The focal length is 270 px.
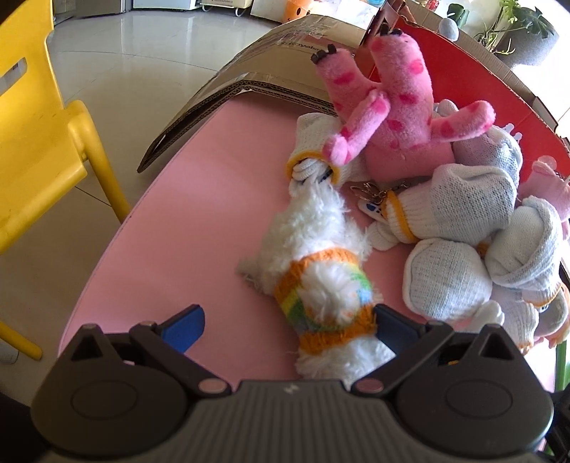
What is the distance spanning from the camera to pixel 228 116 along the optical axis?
0.823 ft

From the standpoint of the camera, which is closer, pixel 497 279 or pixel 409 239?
pixel 497 279

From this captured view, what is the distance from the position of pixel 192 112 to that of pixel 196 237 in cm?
21.4

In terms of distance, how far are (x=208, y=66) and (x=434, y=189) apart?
0.897 m

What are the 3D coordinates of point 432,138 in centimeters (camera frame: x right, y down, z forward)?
(9.7, -7.4, 15.3)

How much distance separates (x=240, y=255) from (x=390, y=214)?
120 mm

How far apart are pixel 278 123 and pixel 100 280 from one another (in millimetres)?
227

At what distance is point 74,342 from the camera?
0.066 m

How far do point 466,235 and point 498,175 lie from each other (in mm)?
50

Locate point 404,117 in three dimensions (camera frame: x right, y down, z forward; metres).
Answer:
(0.070, -0.080, 0.140)

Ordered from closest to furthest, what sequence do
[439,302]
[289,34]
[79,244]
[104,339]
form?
[104,339] < [439,302] < [289,34] < [79,244]

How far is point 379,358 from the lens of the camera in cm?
12.4

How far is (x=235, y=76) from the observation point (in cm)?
26.2

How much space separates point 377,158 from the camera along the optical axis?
0.189m

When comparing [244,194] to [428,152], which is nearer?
[428,152]

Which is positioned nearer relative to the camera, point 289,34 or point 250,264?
point 250,264

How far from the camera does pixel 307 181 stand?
7.38 inches

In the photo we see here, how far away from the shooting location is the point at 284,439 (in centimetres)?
4.3

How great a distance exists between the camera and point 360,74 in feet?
0.456

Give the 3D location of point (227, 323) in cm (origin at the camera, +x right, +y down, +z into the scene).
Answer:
(-4.1, 5.0, 16.2)

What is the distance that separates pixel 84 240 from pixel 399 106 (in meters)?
0.520

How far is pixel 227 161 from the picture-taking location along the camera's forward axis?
0.728 ft

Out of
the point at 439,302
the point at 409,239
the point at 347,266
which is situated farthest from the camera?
the point at 409,239
